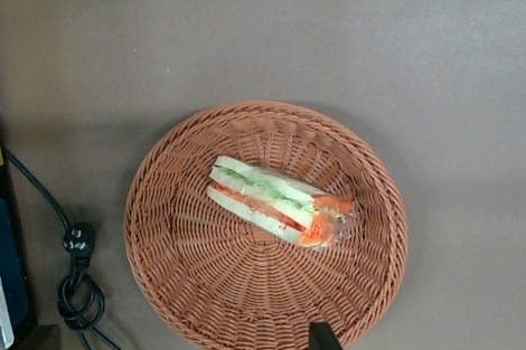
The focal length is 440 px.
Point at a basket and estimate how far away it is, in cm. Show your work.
Position in the image: (208, 295)
Edges: (124, 233), (406, 233)
Size in pixels = 406 - 124 = 282 px
Physical size ≈ 29.0 cm
Distance = focal length · physical size / size in pixels = 440 · 29.0 / 282 = 45.2 cm
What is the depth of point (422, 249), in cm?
47.9
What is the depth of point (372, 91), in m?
0.458
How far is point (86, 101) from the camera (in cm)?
50.6
